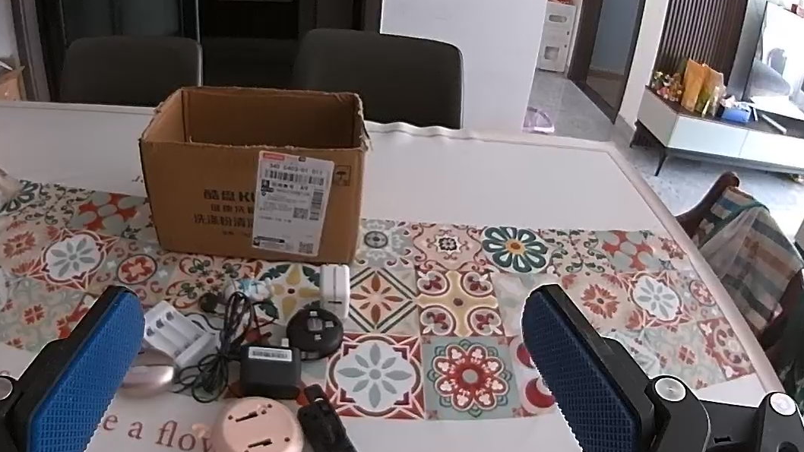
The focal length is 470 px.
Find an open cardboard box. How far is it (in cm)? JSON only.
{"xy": [254, 192], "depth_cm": 48.0}
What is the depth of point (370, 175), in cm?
71.1
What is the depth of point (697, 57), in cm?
220.7
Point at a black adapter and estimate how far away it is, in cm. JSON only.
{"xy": [270, 368], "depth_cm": 37.1}
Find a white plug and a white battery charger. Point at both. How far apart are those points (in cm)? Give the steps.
White plug: pixel (334, 289), depth ≈ 44.1 cm
White battery charger: pixel (178, 330), depth ≈ 42.6 cm
Offset across the image ≈ 16.1 cm
Depth offset = 44.1 − 42.6 = 1.5 cm
Straight-line distance = √(offset across the image² + depth offset²) = √(16.1² + 1.5²) = 16.2 cm
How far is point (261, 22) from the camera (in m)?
3.536
